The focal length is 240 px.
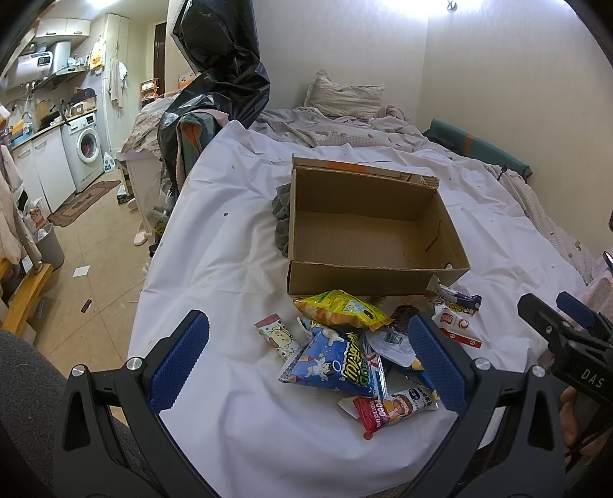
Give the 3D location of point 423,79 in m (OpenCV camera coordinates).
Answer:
(0.987, -1.418, 1.466)

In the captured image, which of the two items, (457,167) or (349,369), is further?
(457,167)

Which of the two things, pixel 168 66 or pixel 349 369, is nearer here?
pixel 349 369

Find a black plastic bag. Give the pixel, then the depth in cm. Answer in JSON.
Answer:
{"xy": [222, 73], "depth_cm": 83.0}

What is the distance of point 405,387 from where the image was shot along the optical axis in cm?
23.3

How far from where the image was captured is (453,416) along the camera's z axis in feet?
0.629

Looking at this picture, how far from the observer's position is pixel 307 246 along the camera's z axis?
16.30 inches

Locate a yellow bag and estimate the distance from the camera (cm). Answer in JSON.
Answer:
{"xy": [341, 308], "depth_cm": 25.7}

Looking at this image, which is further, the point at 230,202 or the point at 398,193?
the point at 230,202

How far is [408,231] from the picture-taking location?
46.6cm

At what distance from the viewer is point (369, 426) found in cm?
18.1

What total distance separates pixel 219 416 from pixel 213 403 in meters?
0.017

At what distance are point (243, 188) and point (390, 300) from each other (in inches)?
17.01

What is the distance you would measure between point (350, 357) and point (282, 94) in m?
1.757

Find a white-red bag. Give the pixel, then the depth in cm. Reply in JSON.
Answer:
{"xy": [456, 322], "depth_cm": 25.9}

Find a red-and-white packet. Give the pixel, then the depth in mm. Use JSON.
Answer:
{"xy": [387, 408], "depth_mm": 195}

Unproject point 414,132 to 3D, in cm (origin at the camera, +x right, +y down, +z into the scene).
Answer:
(64.4, -68.1, 120.5)

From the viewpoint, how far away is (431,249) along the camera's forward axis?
0.421 m

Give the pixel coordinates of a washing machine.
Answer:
[86, 148]

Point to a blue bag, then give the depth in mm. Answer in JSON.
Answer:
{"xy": [330, 360], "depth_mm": 211}

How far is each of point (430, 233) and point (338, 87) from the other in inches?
58.61

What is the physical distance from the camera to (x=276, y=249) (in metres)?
0.426

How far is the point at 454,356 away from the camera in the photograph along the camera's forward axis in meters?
0.067
